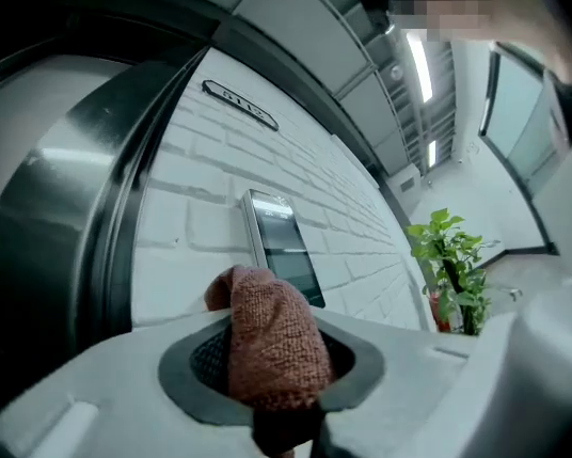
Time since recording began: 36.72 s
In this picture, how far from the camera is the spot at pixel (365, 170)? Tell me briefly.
2.3 m.
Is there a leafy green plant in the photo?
Yes, there is a leafy green plant on the right side.
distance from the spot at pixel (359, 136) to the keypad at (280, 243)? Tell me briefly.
They're about 3.0 m apart.
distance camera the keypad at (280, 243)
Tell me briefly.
Around 0.2 m.
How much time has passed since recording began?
36.72 seconds have passed since recording began.
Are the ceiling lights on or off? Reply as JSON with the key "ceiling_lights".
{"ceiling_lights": "on"}
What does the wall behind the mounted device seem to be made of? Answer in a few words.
White-painted brick
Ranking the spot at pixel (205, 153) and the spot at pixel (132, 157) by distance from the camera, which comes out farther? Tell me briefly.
The spot at pixel (205, 153) sits farther back.
